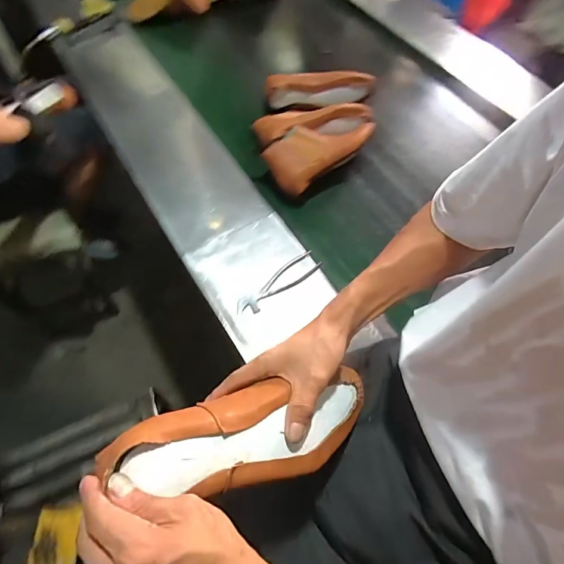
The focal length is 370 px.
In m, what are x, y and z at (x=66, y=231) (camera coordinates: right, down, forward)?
(-0.594, -0.141, 1.028)

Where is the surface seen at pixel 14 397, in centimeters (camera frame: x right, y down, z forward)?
(-83.7, 36.3, 116.8)

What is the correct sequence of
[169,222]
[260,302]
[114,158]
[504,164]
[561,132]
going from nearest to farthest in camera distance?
1. [561,132]
2. [504,164]
3. [260,302]
4. [169,222]
5. [114,158]

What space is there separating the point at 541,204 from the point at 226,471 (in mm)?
344

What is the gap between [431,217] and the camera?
0.435 metres

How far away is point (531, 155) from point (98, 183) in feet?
3.537

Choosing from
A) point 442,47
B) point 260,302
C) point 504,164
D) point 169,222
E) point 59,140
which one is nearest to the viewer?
point 504,164

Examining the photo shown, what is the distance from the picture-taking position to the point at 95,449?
969 millimetres

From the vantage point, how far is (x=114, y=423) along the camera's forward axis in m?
1.040

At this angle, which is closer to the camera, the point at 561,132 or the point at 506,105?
the point at 561,132

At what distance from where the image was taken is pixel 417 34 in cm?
186.2

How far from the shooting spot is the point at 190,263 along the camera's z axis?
2.437 feet

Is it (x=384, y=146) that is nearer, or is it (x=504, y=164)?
(x=504, y=164)

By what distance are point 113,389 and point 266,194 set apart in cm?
89.7

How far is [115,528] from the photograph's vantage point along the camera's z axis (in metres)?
0.260

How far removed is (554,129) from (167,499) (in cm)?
41.2

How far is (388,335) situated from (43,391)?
1147mm

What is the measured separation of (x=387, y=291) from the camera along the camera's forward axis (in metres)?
0.421

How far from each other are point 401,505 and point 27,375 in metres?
1.315

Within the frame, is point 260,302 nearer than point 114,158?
Yes

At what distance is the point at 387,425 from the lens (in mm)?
443

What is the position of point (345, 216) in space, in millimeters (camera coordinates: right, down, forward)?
(151, -157, 888)

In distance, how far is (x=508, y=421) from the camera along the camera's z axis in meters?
0.323
